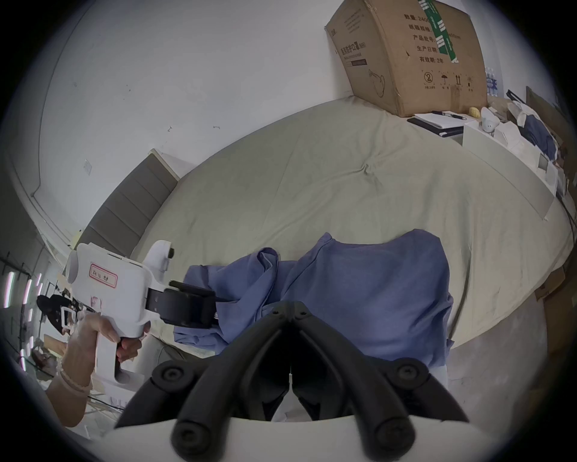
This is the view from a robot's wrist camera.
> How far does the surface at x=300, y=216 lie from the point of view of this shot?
31.4 cm
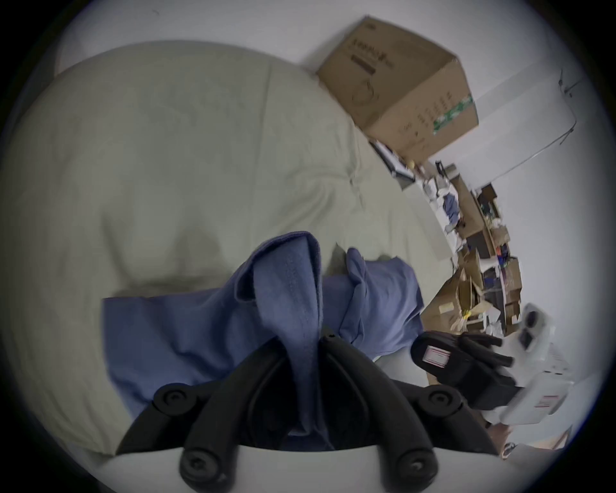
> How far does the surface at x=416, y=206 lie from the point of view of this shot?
52.5 cm
